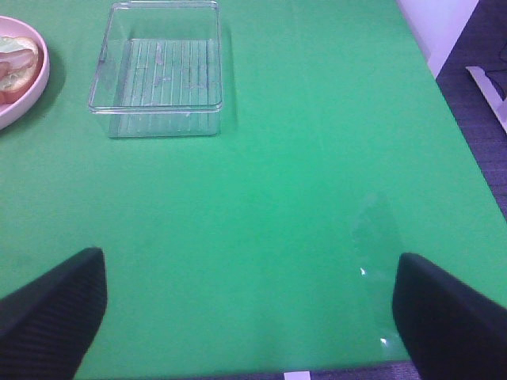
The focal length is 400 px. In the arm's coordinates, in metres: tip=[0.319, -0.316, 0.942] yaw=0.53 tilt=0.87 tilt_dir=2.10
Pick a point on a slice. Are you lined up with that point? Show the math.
Slice: pixel (17, 82)
Spot straight below the gripper: (248, 351)
Error right in the picture ≈ -0.250 m
Error up in the picture ≈ 0.272 m
Picture right, in the arm's axes = (cos(yaw), sin(yaw)) = (cos(0.53), sin(0.53)) = (0.863, 0.506)
Picture up, in the arm's axes = (-sin(yaw), cos(yaw)) = (-0.506, 0.863)
Move = error right × picture right + error up × picture up = -0.250 × (0.863, 0.506) + 0.272 × (-0.506, 0.863) = (-0.353, 0.108) m
New position = tip + move = (0.319, -0.316) + (-0.353, 0.108) = (-0.034, -0.208) m
Length of the move = √((-0.353)² + 0.108²) = 0.369 m
Lined up (within 0.02 m)? 0.369 ≥ 0.02, so no
